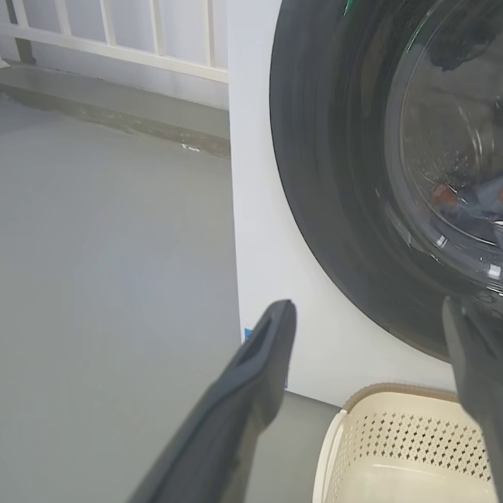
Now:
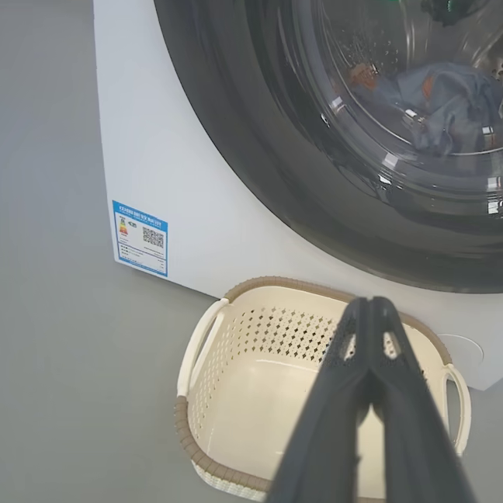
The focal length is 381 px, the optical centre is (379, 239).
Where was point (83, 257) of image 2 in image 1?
[219, 375]
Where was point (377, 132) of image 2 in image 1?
[463, 241]
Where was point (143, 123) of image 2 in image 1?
[269, 262]
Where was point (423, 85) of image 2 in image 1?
[500, 194]
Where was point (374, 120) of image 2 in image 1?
[459, 228]
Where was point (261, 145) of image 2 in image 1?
[367, 272]
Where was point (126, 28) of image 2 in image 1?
[256, 195]
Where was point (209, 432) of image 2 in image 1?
out of view
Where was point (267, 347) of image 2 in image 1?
[384, 452]
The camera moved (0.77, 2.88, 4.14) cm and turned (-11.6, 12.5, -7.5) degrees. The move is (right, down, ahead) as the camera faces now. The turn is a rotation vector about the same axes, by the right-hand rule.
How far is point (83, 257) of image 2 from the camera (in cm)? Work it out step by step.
Same point in image 1: (219, 375)
Lens distortion: too large to triangulate
Estimated depth ≈ 48.7 cm
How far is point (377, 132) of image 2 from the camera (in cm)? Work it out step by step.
Same point in image 1: (463, 241)
Lens distortion: small
With the camera's turn undone = (463, 241) rotated by (11.6, -12.5, 7.5) degrees = (383, 169)
Disparity in y = 169 - 132 = 37 px
Pixels from centre = 169 - 239 = -70 px
Depth = (focal length × move down - pixels from centre × move ahead) / disparity = (381 × 2.88 - (-70) × 4.14) / 37 = (1097.28 - (-289.8)) / 37 = 1387.08 / 37 = 37.5 cm
